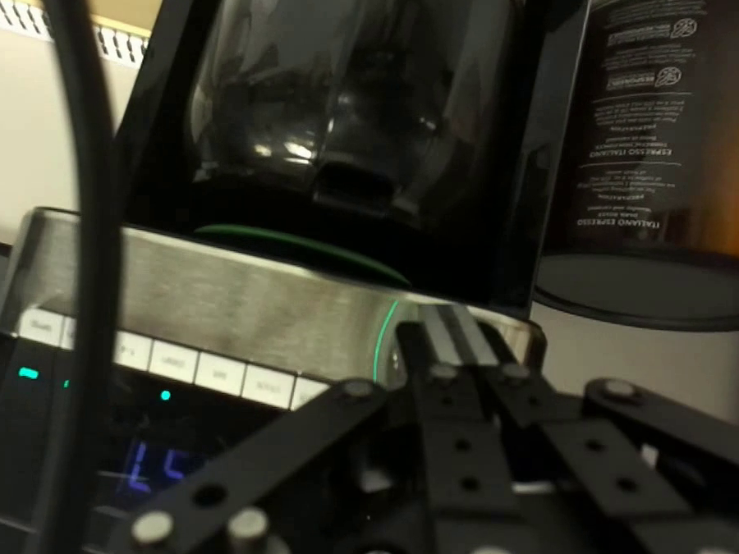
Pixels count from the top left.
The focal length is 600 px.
depth of the spot at pixel (652, 413)
Use mm. Digits only.
Answer:
118
how about the spot at pixel (230, 103), is it farther than 500 mm from the camera
Reply YES or NO.
Answer:
NO
What's the z-distance of the spot at pixel (222, 127) from the camera (mm)? Digits only.
Answer:
250
